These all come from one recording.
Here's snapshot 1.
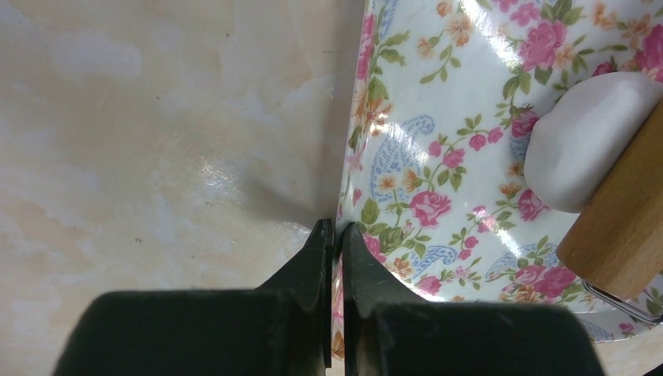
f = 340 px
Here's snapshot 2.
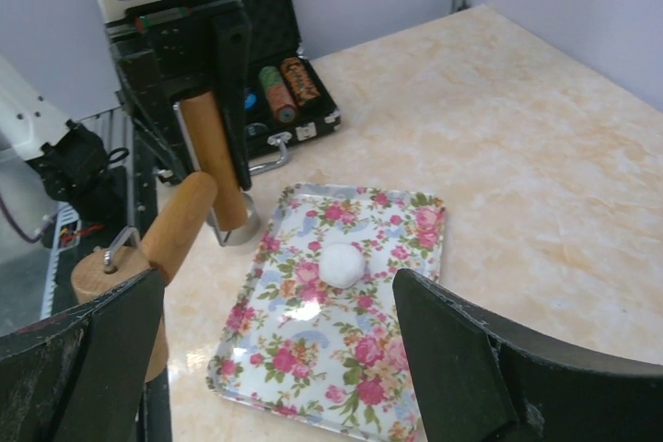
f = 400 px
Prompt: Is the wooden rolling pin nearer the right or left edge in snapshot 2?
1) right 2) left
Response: 2)

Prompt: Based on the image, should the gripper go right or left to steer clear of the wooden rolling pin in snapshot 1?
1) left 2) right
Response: 1)

